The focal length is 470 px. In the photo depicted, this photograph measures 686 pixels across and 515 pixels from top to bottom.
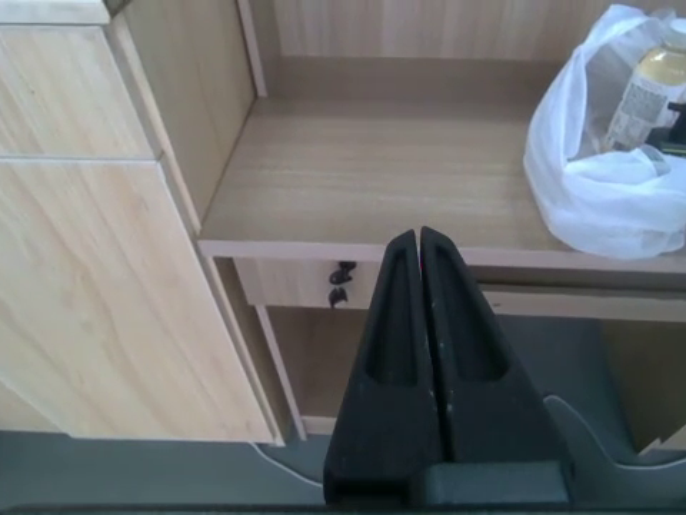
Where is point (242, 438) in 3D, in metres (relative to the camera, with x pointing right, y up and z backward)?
(-0.191, -0.346, -0.898)

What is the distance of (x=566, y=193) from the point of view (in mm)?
437

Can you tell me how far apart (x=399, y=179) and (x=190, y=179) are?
23.4 centimetres

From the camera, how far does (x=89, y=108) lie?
1.309ft

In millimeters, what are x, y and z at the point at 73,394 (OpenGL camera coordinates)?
(-445, -227, -795)

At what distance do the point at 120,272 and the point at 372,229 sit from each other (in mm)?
293

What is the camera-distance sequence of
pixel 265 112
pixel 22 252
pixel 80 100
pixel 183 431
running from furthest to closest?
pixel 183 431 > pixel 265 112 > pixel 22 252 > pixel 80 100

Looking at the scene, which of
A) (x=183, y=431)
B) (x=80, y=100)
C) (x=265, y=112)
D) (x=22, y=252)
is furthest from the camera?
(x=183, y=431)

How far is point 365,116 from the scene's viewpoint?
0.643 metres

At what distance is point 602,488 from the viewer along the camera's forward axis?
34.95 inches

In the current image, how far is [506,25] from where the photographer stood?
2.276 feet

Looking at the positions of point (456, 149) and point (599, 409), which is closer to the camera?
point (456, 149)

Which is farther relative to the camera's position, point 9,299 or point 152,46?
point 9,299

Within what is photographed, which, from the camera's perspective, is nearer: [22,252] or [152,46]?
[152,46]

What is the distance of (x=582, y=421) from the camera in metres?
0.964

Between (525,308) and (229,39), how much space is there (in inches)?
19.29

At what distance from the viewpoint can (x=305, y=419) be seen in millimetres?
910

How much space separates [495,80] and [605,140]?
20.0cm

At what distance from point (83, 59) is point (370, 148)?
328 mm

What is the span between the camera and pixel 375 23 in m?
0.711

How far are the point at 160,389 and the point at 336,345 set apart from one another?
360 mm

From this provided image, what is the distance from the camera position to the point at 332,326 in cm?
101.6

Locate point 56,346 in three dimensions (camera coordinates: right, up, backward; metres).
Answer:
(-0.405, -0.127, -0.683)
